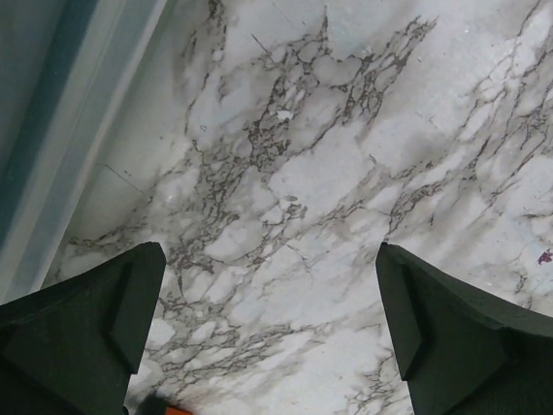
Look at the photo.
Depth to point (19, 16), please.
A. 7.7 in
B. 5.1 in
A. 7.7 in
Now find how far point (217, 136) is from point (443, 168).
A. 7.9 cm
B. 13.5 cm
B. 13.5 cm
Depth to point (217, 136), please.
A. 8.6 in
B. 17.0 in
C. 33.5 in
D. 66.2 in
A. 8.6 in
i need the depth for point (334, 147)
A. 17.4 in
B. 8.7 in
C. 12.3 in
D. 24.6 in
B. 8.7 in
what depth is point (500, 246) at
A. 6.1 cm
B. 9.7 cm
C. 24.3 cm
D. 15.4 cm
C. 24.3 cm
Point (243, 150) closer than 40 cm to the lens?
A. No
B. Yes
B. Yes
